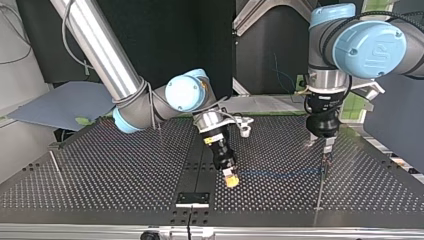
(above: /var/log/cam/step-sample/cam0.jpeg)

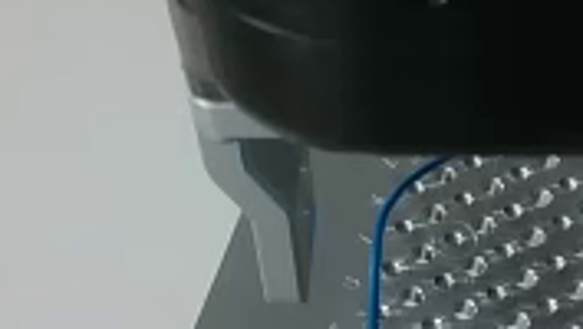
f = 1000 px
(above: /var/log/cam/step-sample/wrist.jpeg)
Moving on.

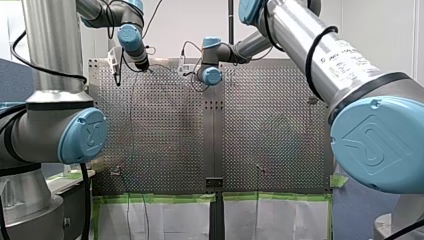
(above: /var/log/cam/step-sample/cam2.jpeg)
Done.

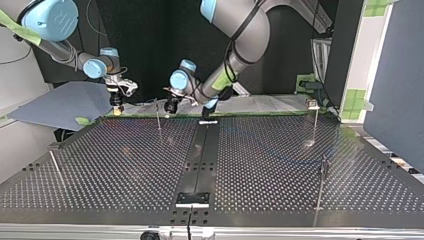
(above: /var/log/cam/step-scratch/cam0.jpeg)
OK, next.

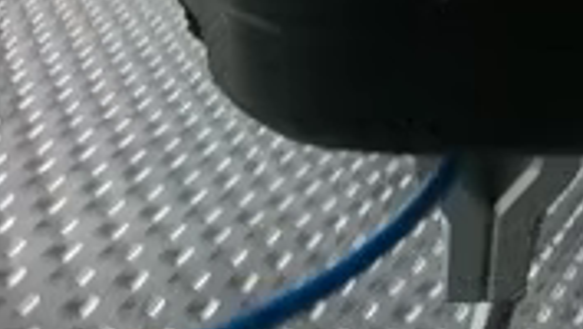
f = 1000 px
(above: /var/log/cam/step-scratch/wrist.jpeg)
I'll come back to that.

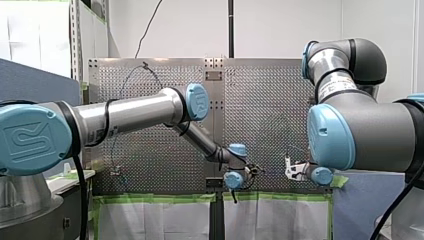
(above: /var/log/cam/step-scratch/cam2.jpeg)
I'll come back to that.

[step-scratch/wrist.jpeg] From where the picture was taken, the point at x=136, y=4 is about fifty-four centimetres away.
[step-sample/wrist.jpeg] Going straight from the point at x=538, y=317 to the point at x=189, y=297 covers thirteen centimetres.
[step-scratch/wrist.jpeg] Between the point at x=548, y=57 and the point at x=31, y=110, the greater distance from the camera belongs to the point at x=31, y=110.
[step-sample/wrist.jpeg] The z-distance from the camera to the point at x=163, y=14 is forty-seven centimetres.
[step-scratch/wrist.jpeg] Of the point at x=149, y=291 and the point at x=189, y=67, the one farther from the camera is the point at x=189, y=67.
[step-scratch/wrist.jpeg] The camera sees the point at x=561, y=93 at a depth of nine centimetres.
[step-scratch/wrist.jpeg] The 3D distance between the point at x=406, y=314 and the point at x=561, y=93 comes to nineteen centimetres.
